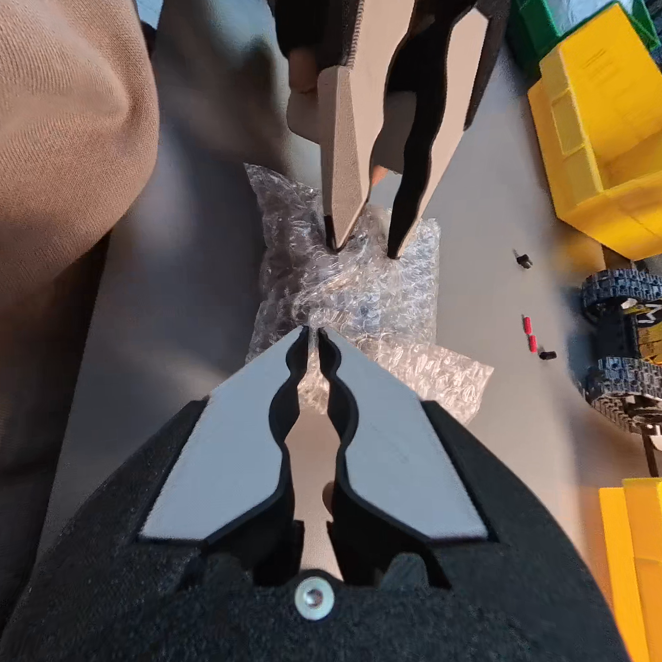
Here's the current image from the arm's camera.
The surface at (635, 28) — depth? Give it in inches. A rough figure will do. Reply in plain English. The camera is separated from the surface at (635, 28) by 21 inches.
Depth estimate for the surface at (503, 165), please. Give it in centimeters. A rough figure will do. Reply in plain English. Along the camera's viewing axis, the surface at (503, 165) is 41 centimeters out.
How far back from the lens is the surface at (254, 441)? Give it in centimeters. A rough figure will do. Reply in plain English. The surface at (254, 441) sits 8 centimeters from the camera.
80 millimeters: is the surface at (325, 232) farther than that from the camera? Yes
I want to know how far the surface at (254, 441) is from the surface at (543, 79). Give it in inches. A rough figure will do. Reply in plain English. The vector from the surface at (254, 441) to the surface at (543, 79) has a length of 23 inches.
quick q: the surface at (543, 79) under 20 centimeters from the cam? No
